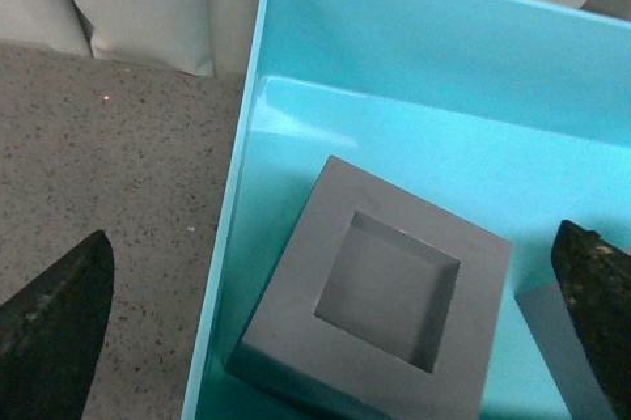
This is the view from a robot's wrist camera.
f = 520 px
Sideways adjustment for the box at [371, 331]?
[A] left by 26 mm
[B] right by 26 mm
B
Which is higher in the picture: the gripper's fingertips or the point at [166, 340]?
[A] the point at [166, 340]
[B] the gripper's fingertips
B
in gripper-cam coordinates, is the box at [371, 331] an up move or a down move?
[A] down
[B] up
A
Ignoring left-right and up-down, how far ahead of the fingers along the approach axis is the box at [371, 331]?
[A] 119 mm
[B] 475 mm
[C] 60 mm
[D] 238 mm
C
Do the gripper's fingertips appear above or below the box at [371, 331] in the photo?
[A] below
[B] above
B
